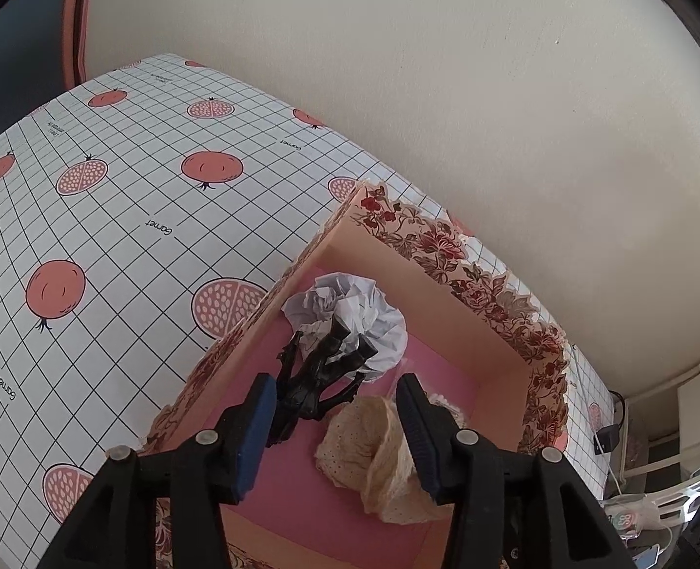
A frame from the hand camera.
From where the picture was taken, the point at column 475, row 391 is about 285 mm away.
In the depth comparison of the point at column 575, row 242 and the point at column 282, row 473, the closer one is the point at column 282, row 473.
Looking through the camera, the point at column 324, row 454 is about 187 mm away.
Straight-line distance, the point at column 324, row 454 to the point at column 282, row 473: 36 mm.
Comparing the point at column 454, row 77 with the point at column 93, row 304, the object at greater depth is the point at column 454, row 77.
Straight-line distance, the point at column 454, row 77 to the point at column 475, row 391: 420 mm.
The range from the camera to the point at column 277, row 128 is 379 mm.
